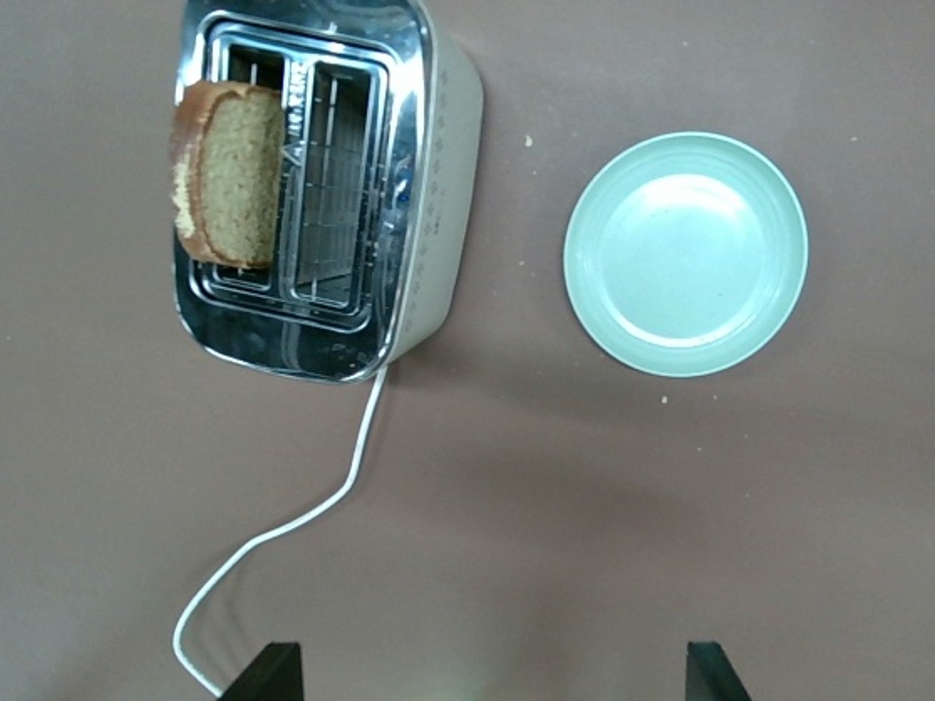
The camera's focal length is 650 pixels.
Should you shift left or right to be lined up with the slice at (228, 121)? left
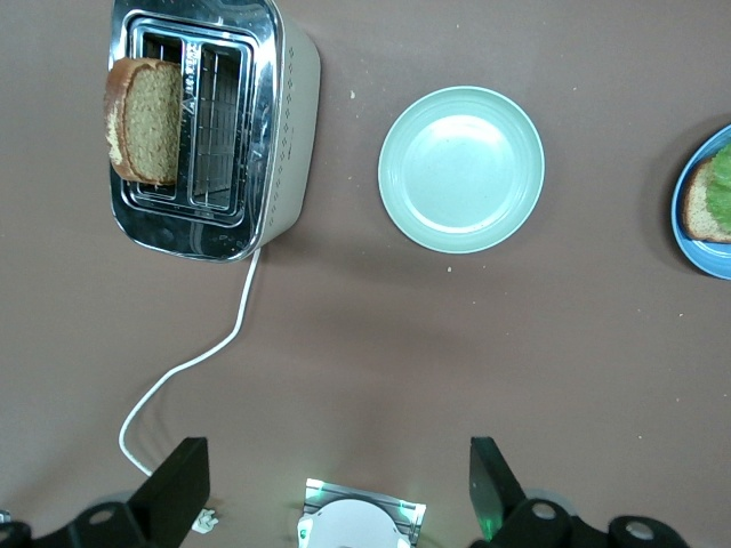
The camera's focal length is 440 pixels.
Should you shift left or right to be lined up with the toaster at (249, 63)? left
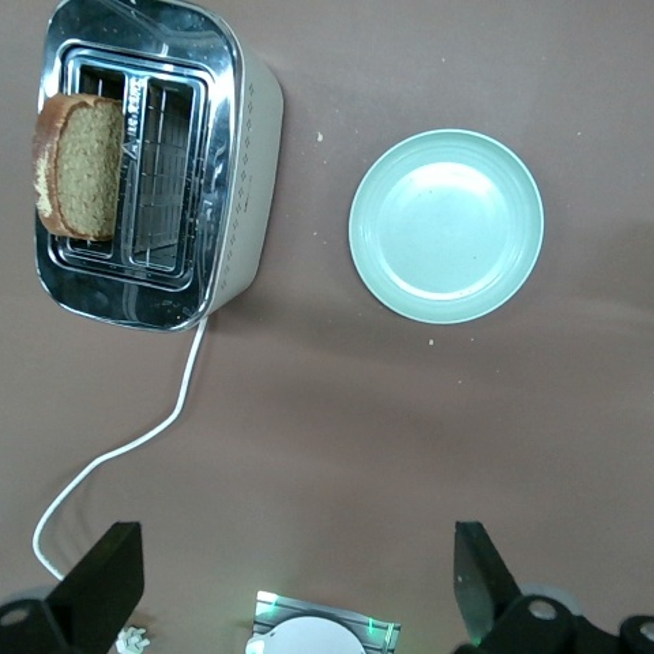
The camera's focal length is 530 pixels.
Should you shift left or right to be lined up with the slice at (79, 128)? left
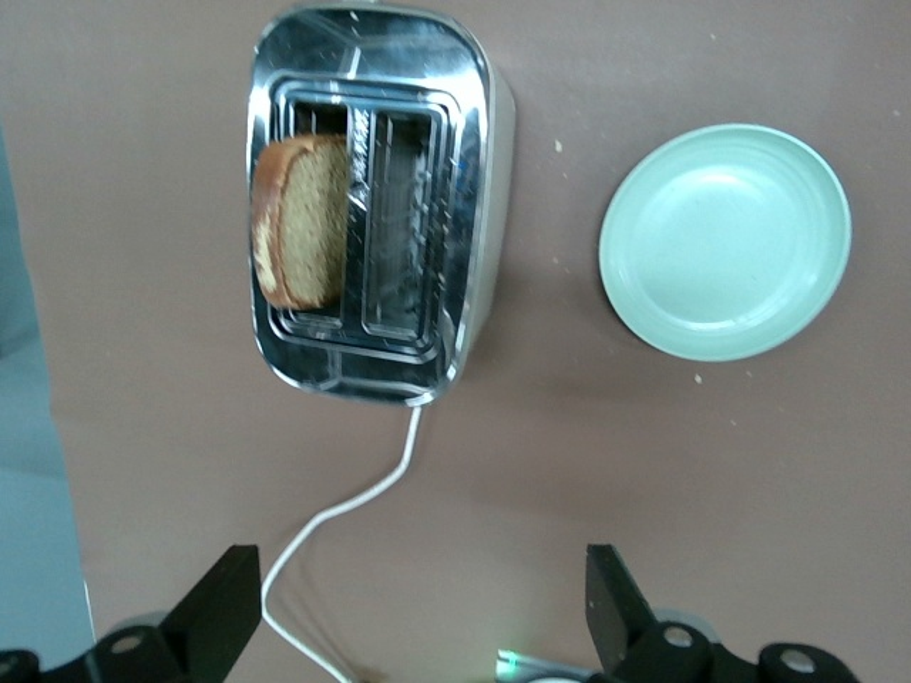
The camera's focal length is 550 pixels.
Should you shift left or right to be lined up with the slice? left
